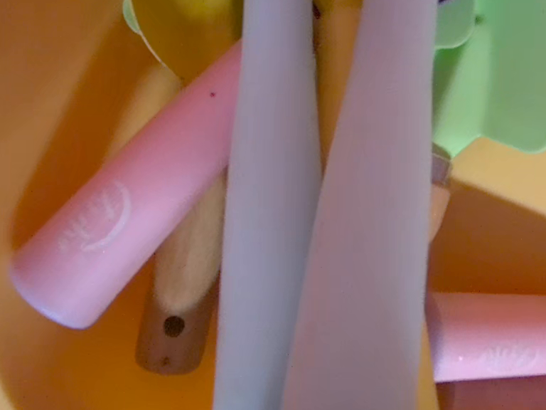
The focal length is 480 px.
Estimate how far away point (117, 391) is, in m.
0.14
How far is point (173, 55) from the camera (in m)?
0.14
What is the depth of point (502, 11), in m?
0.15
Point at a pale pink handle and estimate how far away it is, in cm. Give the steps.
Location: (85, 253)
Edge pixels: (115, 154), (180, 219)
Size in pixels = sqrt((180 - 115)**2 + (219 - 154)**2) = 92 px
Real size ~ 2.3 cm
Depth = focal length * real size / size in pixels = 480 * 2.3 / 92 = 12.0 cm
